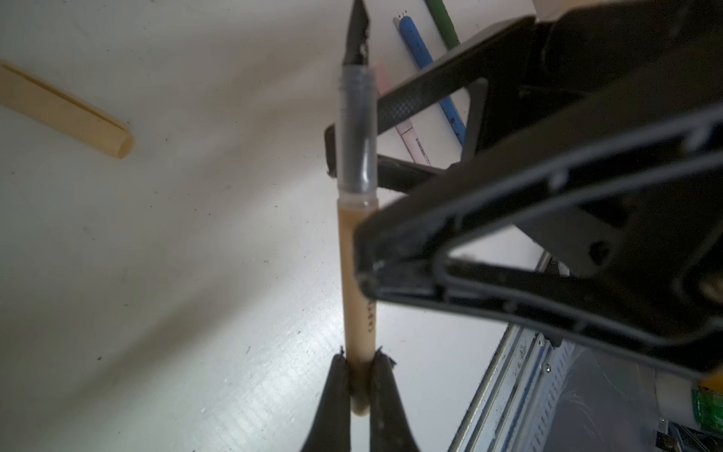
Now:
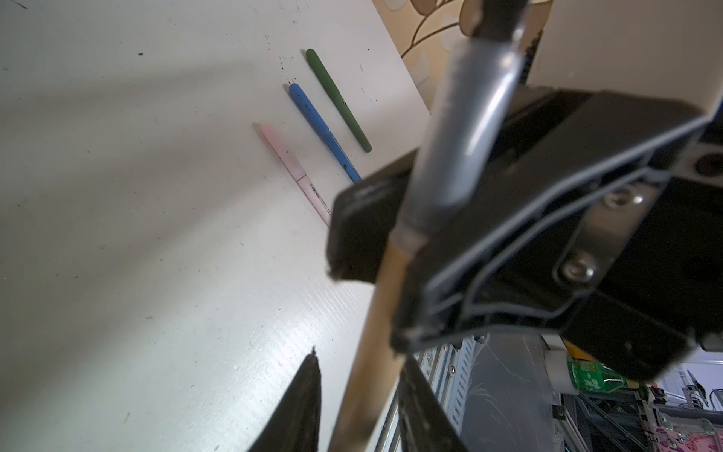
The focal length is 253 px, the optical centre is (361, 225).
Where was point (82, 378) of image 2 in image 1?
[214, 308]
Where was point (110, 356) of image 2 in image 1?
[234, 292]
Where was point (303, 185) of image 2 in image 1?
[408, 139]
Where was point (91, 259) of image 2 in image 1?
[219, 198]
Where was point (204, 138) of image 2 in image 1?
[314, 79]
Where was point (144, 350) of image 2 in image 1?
[260, 292]
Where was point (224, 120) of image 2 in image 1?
[333, 59]
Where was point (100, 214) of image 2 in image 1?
[225, 154]
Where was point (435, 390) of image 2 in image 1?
[525, 385]
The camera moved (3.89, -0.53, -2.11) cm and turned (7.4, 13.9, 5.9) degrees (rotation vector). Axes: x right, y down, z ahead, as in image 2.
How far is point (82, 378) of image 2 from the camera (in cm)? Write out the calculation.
In image 1: (214, 308)
Lens distortion: small, but non-square pixels can throw off triangulation
Estimated depth ≈ 13.3 cm
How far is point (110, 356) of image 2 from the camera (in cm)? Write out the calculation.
In image 1: (234, 292)
Lens distortion: small, but non-square pixels can throw off triangulation
Estimated depth ≈ 14.1 cm
